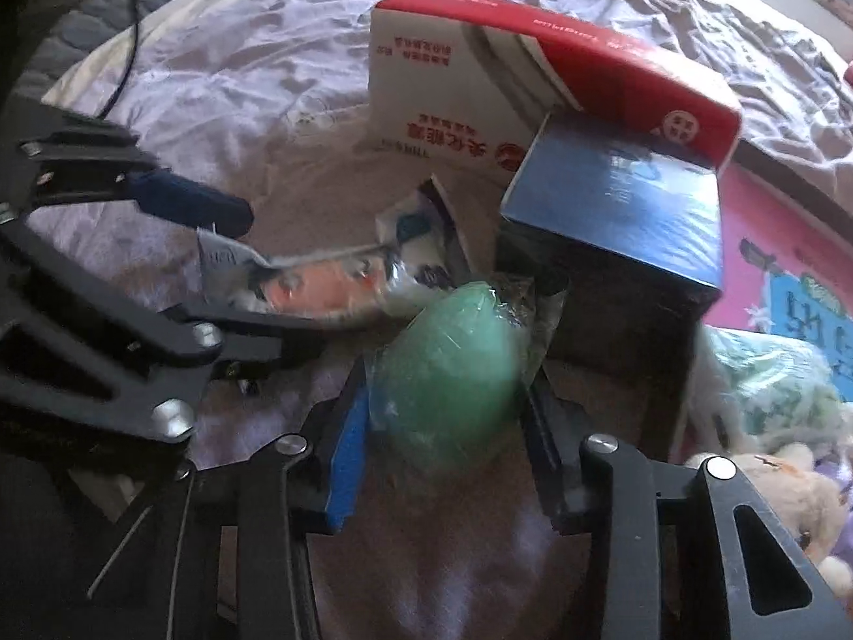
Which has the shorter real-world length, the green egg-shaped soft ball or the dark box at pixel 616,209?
the green egg-shaped soft ball
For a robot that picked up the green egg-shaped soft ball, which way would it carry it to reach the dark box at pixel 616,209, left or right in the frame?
right
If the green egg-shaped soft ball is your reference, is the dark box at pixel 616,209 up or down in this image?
up
